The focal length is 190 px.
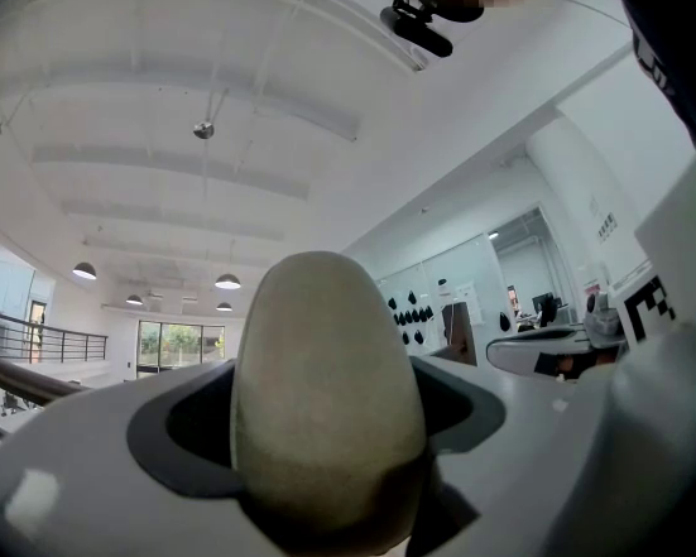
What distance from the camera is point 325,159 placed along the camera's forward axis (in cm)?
275.6

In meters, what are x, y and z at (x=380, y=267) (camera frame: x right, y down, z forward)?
(0.795, -0.273, 4.597)

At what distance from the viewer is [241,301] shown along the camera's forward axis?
6.504 m

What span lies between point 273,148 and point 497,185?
358.7cm

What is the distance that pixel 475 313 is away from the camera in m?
2.844

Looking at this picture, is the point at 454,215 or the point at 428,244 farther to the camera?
the point at 428,244

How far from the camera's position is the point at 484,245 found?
279.3cm

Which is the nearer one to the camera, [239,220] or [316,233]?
[316,233]

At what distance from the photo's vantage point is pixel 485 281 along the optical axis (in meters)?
2.756

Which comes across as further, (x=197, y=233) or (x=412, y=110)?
(x=197, y=233)

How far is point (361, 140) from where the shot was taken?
2180mm

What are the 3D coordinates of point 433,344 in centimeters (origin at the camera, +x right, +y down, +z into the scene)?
(160.3, 122.1, 336.3)

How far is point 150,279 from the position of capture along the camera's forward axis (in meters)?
4.403

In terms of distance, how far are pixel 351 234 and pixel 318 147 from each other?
1.557 meters

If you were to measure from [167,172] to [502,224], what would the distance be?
5.502 metres

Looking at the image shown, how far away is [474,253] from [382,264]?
210.3 centimetres

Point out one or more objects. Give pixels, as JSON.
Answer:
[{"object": "glasses case", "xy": [329, 389]}]

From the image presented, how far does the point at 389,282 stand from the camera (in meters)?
4.447
